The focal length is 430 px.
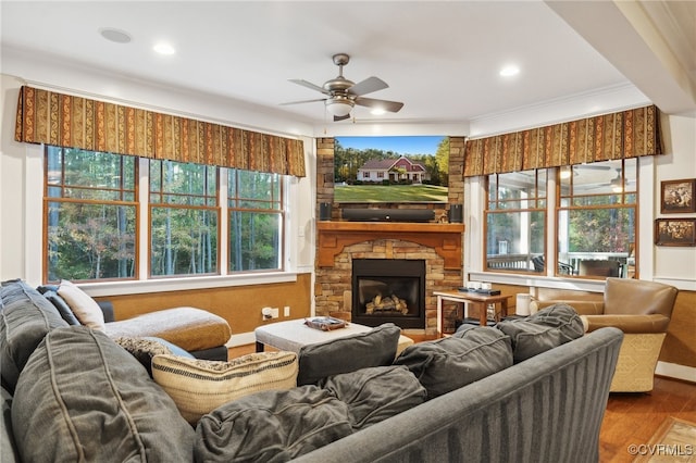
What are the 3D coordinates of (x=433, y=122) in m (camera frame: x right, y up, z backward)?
(1.05, 1.34, -5.22)

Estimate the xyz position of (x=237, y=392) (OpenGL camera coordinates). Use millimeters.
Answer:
(-298, -436, -1150)

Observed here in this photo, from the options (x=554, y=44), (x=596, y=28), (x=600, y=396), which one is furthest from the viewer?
(x=554, y=44)

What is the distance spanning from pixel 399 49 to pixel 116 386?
3.00 metres

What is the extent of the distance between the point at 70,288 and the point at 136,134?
5.25 feet

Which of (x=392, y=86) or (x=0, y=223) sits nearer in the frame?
(x=0, y=223)

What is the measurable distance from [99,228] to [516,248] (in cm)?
438

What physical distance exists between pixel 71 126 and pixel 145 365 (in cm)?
319

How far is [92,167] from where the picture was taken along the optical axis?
3895 millimetres

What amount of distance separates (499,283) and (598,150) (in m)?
1.74

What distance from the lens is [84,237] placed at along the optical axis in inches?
151

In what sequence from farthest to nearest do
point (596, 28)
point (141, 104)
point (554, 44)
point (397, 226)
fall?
1. point (397, 226)
2. point (141, 104)
3. point (554, 44)
4. point (596, 28)

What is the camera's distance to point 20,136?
3326mm

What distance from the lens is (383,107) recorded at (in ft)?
11.0

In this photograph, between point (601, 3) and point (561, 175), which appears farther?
point (561, 175)

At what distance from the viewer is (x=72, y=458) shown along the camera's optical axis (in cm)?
78

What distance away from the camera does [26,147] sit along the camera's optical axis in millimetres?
3438

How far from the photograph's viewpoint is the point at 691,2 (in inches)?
100.0

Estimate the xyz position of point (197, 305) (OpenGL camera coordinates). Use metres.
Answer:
(-1.57, -0.78, -4.43)

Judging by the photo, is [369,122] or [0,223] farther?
[369,122]

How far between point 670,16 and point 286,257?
413cm

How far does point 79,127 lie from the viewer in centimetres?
364

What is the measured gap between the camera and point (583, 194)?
14.5ft
